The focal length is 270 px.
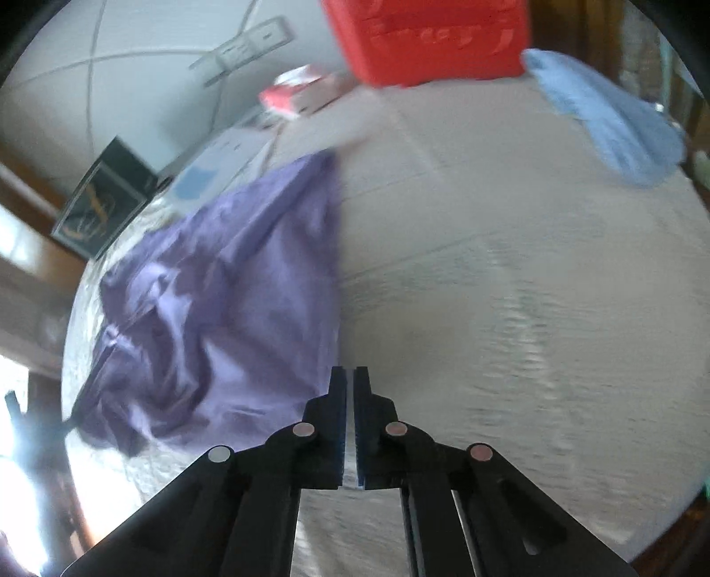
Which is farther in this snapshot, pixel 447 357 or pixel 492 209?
pixel 492 209

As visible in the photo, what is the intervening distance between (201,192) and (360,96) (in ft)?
0.966

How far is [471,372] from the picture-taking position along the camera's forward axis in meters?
0.172

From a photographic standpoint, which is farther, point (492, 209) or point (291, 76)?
point (291, 76)

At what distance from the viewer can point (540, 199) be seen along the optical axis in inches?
7.86

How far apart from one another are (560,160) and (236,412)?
0.414m

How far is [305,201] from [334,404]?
0.787 feet

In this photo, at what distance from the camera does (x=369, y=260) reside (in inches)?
9.06

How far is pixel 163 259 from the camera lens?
33.7 centimetres

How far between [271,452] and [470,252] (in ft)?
0.655

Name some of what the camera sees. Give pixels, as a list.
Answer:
- red box (425, 40)

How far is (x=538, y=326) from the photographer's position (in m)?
0.166

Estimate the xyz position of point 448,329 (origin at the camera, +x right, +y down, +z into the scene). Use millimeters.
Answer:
(71, 21, 189)

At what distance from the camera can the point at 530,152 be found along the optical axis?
22.1 centimetres

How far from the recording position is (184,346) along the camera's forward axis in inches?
9.37

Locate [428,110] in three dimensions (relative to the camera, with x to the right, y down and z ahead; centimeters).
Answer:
(10.3, -25.3, 28.8)

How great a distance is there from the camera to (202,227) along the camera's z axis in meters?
0.333

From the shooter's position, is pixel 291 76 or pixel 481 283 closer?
pixel 481 283
